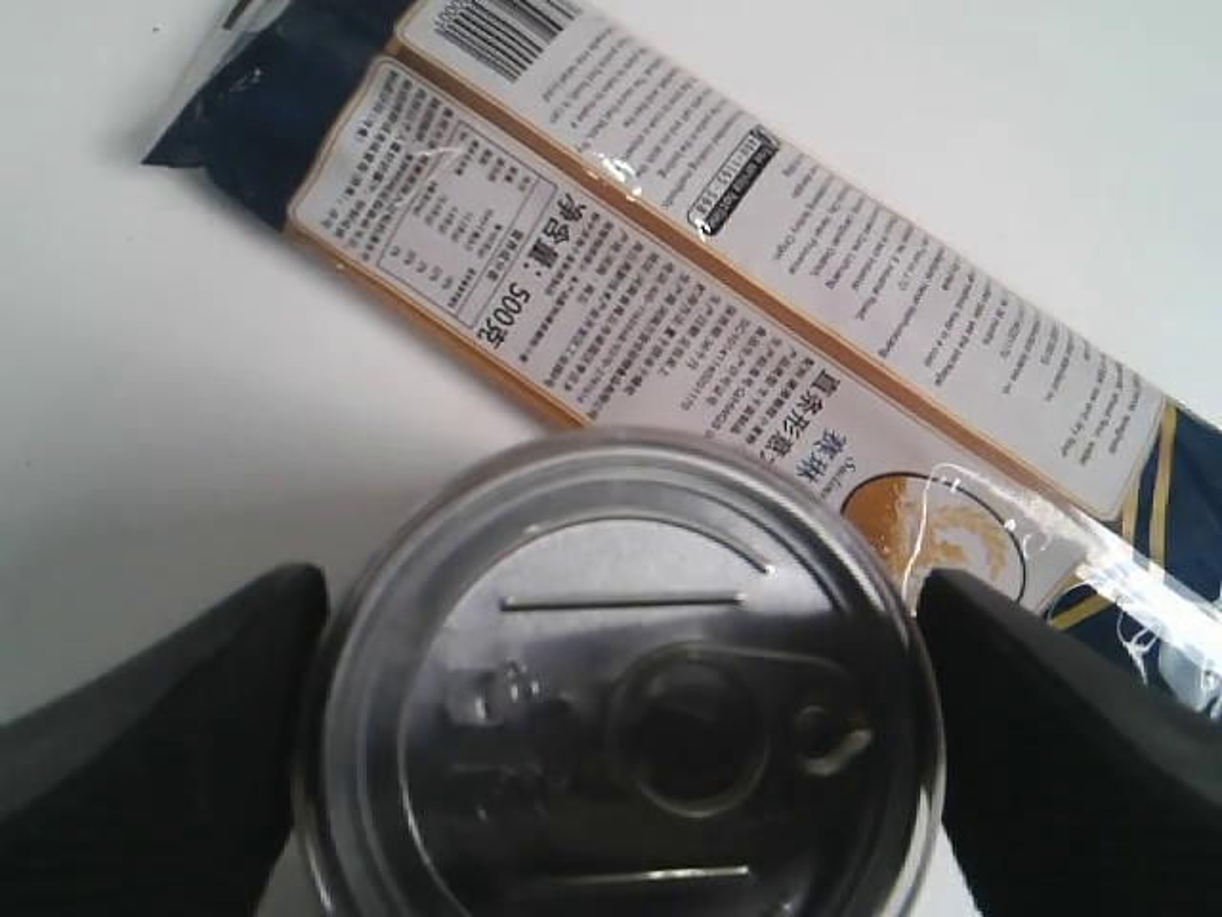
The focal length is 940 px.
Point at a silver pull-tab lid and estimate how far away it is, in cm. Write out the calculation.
Location: (625, 682)
Opposite edges: (321, 673), (927, 673)
Size in pixels = 927 - 321 = 606 px
Physical size ≈ 6.7 cm
Distance = focal length × physical size / size in pixels = 940 × 6.7 / 606 = 10.4 cm
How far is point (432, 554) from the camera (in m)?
0.10
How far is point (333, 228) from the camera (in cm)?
21.6
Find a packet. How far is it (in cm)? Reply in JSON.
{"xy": [617, 243], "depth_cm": 21.1}
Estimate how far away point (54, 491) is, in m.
0.22
